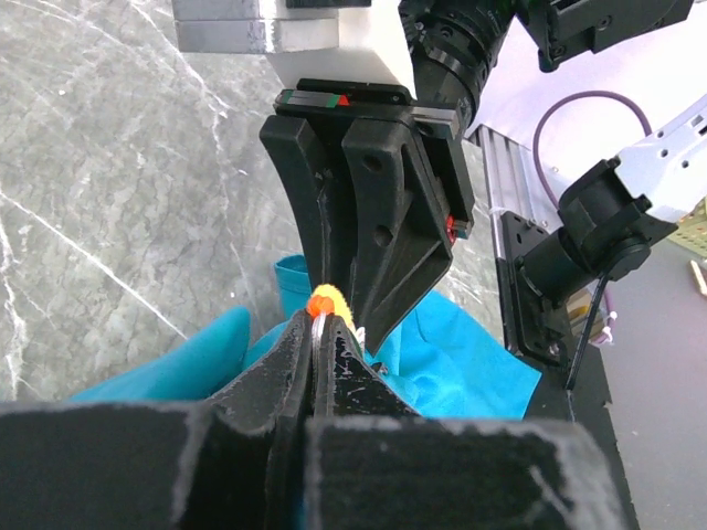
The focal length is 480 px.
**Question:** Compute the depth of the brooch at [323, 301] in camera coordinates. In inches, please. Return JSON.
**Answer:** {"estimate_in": 5.8}

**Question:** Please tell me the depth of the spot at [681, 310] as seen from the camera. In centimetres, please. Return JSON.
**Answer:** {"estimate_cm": 66.5}

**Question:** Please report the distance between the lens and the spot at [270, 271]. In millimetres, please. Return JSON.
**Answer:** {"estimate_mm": 369}

